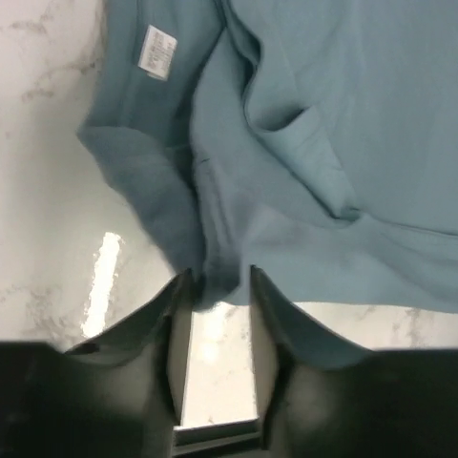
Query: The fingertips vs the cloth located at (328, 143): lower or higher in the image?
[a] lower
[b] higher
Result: a
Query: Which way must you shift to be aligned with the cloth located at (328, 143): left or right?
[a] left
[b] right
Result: b
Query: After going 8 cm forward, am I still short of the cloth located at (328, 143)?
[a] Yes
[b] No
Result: a
